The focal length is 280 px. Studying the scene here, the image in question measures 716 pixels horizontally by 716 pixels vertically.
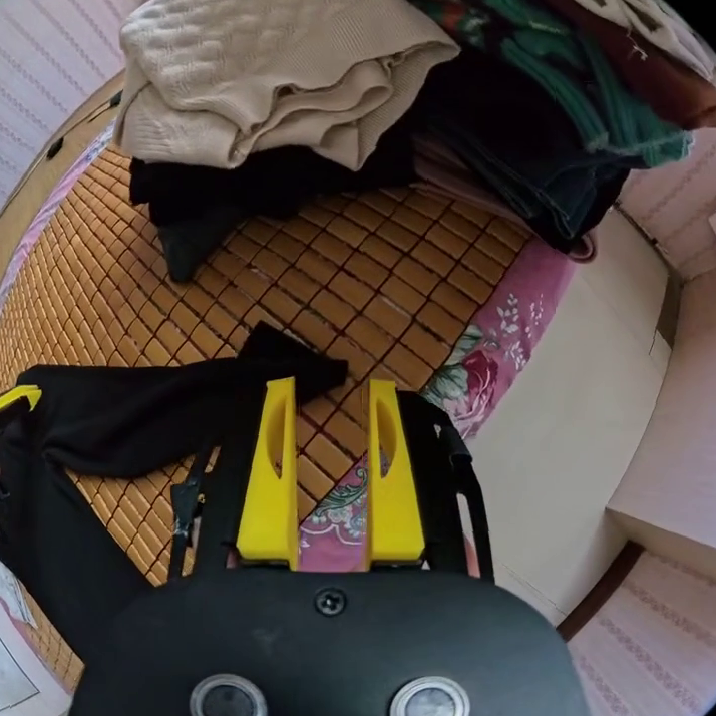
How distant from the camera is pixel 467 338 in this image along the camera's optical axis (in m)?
0.268

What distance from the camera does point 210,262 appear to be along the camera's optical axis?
0.299m

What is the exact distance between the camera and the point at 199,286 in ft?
0.962

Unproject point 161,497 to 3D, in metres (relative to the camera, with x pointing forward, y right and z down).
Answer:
(0.253, -0.230, 0.163)

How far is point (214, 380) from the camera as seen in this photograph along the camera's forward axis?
0.261m

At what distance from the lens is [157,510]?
0.250m

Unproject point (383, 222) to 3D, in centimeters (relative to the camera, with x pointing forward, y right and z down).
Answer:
(29.8, 3.1, -15.2)

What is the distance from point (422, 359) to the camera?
0.266 meters

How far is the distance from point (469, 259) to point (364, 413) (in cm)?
19.7

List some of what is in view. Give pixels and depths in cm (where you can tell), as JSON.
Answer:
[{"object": "beige knit", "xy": [280, 69]}, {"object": "pink floral sheet", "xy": [502, 330], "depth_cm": 27.2}, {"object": "garment", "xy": [129, 421], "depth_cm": 25.4}]

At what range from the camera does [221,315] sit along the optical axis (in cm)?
28.4

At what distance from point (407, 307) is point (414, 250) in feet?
0.220

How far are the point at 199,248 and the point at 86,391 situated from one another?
0.835 ft

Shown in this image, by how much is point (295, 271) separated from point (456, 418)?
0.224 meters

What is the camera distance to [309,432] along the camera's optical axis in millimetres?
256
